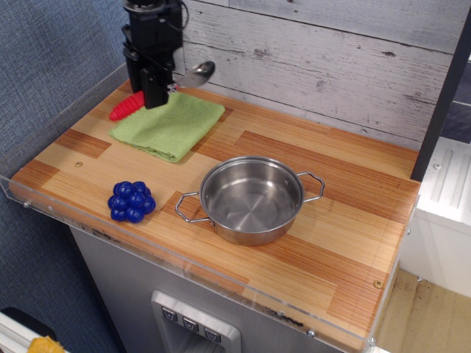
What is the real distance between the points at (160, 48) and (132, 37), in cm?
3.0
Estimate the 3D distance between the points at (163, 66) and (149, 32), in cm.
3.7
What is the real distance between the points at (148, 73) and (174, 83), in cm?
2.8
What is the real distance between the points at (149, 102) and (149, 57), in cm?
5.2
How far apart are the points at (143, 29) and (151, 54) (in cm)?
2.5
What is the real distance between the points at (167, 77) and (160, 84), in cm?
1.7
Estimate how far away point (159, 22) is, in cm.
43.2
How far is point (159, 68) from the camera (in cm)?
44.8
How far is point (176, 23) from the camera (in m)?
0.444
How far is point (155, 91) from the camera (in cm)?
47.5
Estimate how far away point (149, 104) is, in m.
0.477
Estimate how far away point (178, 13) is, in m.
0.439
